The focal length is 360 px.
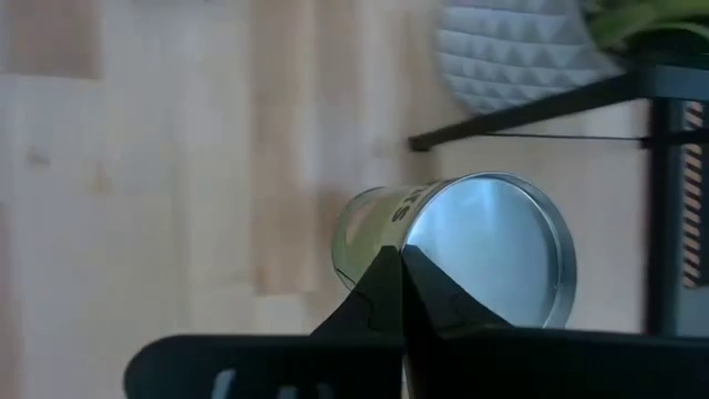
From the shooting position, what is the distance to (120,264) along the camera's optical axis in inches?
8.96

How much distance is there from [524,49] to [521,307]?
15.2 cm

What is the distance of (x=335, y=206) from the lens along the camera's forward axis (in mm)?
272

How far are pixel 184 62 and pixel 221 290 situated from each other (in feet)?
0.508

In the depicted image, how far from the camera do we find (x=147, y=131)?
0.230 meters

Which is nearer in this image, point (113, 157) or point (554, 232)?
point (554, 232)

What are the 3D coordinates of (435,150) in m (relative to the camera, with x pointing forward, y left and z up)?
(0.247, -0.053, 0.035)

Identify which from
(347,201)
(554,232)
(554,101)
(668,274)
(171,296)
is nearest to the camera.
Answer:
(554,232)

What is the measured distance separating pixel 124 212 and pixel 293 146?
0.116 m

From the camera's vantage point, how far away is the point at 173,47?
23.4 centimetres

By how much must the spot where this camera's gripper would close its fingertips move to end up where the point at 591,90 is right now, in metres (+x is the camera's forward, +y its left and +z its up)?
(0.029, -0.080, 0.061)

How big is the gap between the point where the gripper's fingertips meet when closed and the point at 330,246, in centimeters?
16.5

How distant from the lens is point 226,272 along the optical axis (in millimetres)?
249

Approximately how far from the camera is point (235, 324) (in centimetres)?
25.2

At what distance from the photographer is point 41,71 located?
0.211 metres

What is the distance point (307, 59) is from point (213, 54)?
0.064m

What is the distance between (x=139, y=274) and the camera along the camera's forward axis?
9.11 inches

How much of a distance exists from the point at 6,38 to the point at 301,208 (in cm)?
19.8

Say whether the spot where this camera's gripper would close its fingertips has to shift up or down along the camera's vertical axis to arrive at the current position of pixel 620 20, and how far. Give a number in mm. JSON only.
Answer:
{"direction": "up", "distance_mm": 106}

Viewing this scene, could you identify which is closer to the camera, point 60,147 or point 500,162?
point 60,147

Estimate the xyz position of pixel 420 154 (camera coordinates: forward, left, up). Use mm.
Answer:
(294, -50, 38)

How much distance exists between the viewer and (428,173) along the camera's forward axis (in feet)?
0.831

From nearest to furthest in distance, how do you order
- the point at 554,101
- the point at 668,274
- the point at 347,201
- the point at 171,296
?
1. the point at 554,101
2. the point at 171,296
3. the point at 347,201
4. the point at 668,274

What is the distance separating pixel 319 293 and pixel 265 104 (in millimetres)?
143

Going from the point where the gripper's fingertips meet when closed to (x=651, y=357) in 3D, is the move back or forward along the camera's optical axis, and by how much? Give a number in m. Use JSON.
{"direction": "back", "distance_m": 0.075}

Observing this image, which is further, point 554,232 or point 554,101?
point 554,101

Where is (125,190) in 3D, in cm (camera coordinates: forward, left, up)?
(22.7, 14.8, 0.7)
